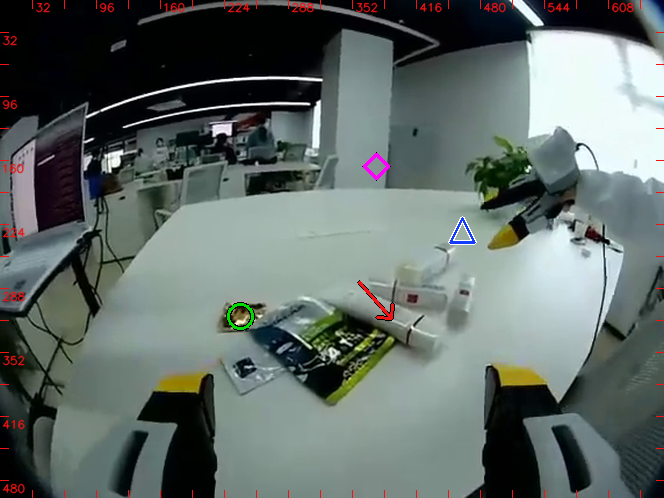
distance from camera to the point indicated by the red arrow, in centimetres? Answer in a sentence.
Its depth is about 28.6 centimetres.
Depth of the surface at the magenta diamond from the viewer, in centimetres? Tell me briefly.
Depth: 313.8 centimetres.
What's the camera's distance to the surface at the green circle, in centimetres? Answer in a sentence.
That's 32.5 centimetres.
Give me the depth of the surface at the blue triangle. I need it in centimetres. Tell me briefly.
Looks like 69.9 centimetres.
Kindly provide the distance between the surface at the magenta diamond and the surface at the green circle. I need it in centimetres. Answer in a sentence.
I'd say 314.5 centimetres.
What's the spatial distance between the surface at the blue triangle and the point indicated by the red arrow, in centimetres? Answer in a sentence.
That's roughly 55.5 centimetres.
